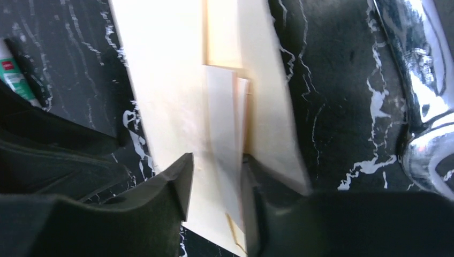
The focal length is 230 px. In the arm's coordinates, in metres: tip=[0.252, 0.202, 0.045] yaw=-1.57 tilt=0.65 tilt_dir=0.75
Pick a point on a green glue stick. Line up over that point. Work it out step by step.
Green glue stick: pixel (12, 76)
Going straight down, the gripper lands at: (230, 143)
Gap right in the picture ~ -0.264 m
Gap up in the picture ~ 0.030 m
Picture right, in the arm's axes = (cos(yaw), sin(yaw)) = (cos(-1.57), sin(-1.57)) = (0.001, -1.000)
Picture up, in the arm's axes = (-sin(yaw), cos(yaw)) = (1.000, 0.001)
Move = gap right * picture right + gap up * picture up = -0.264 * (0.001, -1.000) + 0.030 * (1.000, 0.001) = (0.030, 0.264) m
Target = tip + move = (0.252, 0.202) + (0.030, 0.264) = (0.282, 0.466) m
Distance to move = sqrt(0.030**2 + 0.264**2) = 0.266 m
Already lined up (within 0.02 m)? 0.266 >= 0.02, so no
